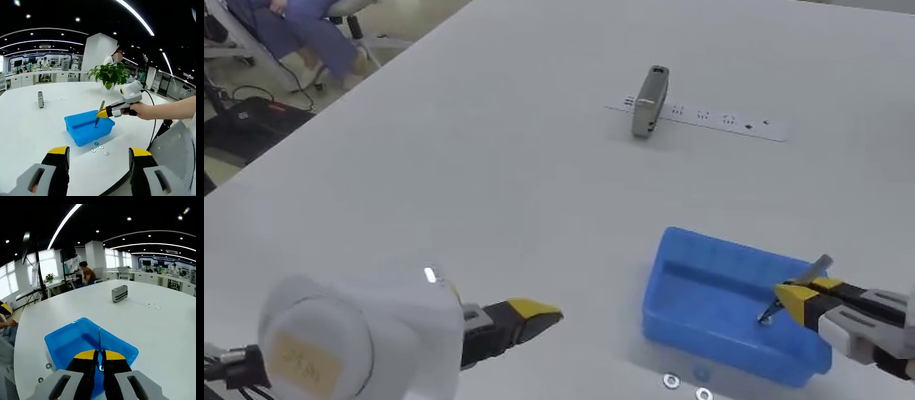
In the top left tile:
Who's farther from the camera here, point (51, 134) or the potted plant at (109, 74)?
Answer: potted plant at (109, 74)
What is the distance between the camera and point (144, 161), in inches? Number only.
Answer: 2.4
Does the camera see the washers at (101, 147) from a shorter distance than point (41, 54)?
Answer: Yes.
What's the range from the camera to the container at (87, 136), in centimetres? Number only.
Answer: 24.5
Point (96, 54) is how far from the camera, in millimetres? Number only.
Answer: 2700
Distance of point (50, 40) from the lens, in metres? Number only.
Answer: 3.305
